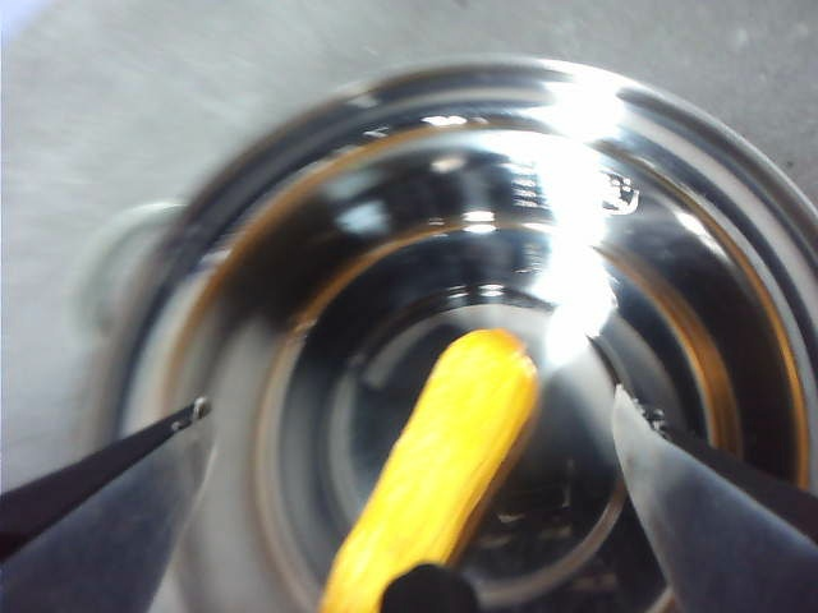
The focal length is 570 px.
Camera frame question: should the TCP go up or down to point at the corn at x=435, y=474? down
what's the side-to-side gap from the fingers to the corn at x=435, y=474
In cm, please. right by 0.6 centimeters
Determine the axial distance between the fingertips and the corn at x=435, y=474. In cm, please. roughly 5.1 centimeters
